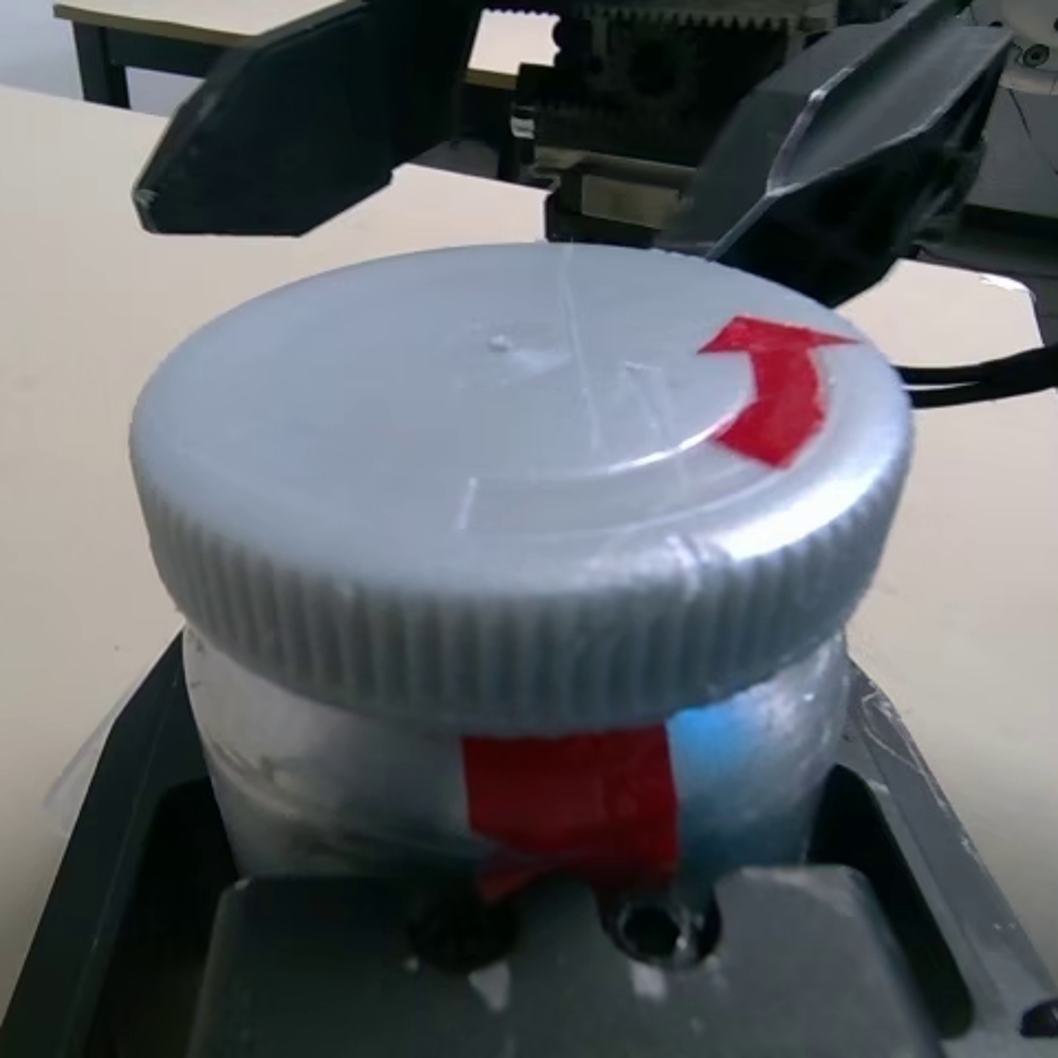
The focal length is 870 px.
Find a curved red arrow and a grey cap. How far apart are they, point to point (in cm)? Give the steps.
Curved red arrow: at (783, 417), depth ≈ 6.4 cm
Grey cap: at (481, 490), depth ≈ 5.8 cm
Difference across the image ≈ 2.3 cm
Depth difference = 6.4 - 5.8 = 0.6 cm
Total distance = √(difference across the image² + depth difference²) = √(2.3² + 0.6²) = 2.4 cm
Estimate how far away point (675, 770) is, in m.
0.06
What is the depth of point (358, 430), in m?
0.06
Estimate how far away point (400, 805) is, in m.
0.06
